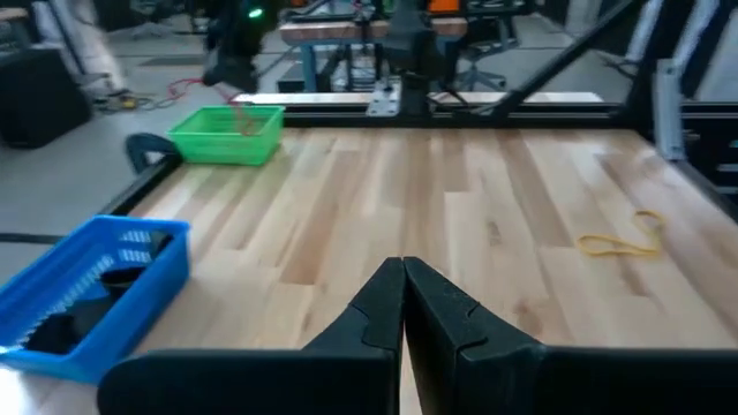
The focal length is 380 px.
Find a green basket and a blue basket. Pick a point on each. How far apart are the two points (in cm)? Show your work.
Green basket: pixel (211, 142), depth ≈ 55.0 cm
Blue basket: pixel (108, 246), depth ≈ 38.3 cm
Gap across the image ≈ 14.2 cm
Depth gap = 55.0 - 38.3 = 16.7 cm
Total distance = sqrt(gap across the image^2 + depth gap^2) = sqrt(14.2^2 + 16.7^2) = 21.9 cm
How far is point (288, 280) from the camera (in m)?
0.373
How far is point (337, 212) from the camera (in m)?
0.463
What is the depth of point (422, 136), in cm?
62.7
